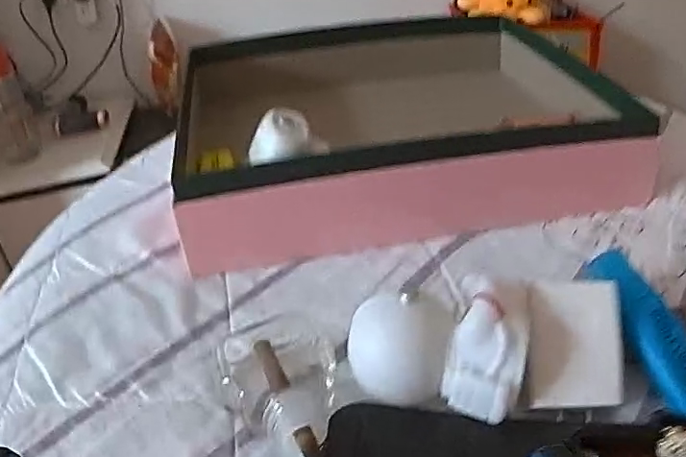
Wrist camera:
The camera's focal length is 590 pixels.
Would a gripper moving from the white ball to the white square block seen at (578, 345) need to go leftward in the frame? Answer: No
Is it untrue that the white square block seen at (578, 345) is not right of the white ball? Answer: Yes
